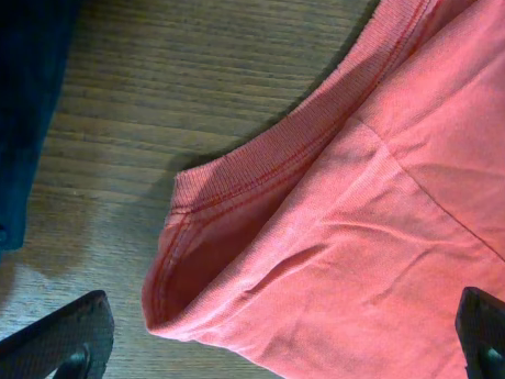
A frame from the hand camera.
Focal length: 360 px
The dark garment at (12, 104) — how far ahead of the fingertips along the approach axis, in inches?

The dark garment at (12, 104) is 1.8in ahead.

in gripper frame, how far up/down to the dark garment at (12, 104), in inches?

Move 1.7in up.

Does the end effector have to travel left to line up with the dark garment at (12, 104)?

yep

